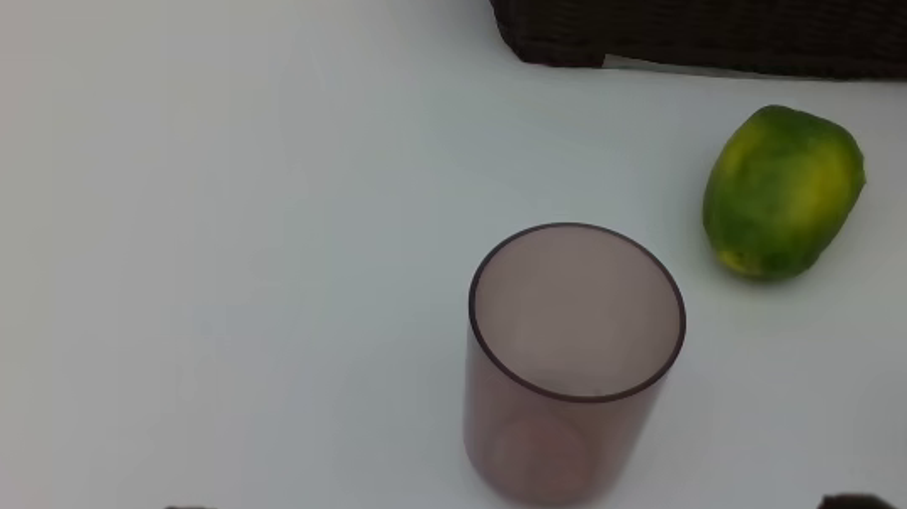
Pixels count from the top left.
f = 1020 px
The estimated depth of the translucent mauve plastic cup from the camera is 0.39 m.
The green round fruit is roughly 0.06 m across.
The actual distance between the translucent mauve plastic cup at (572,363) and the green round fruit at (783,192) is close to 0.12 m.
The range from the camera to the green round fruit is 0.43 m.
